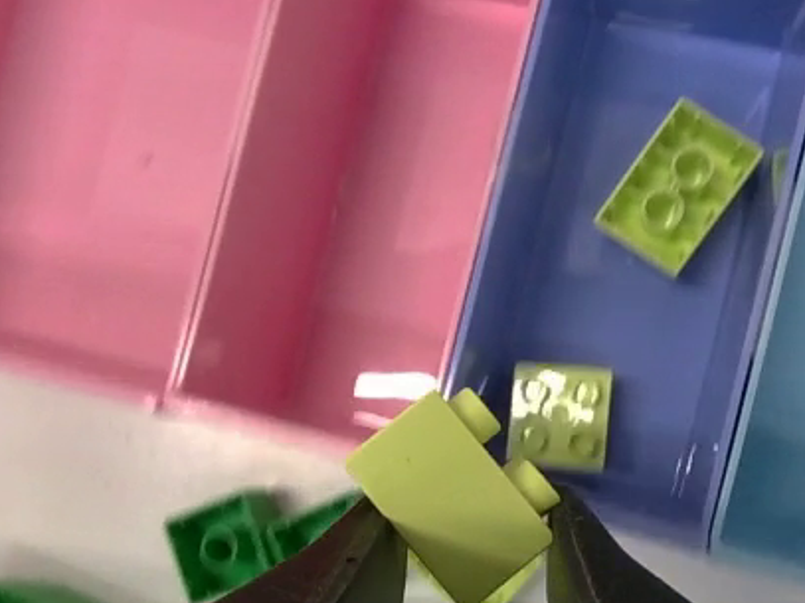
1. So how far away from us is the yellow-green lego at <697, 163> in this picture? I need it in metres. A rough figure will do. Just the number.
0.25
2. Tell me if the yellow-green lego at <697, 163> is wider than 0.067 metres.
No
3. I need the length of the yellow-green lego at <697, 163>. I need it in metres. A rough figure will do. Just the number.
0.05
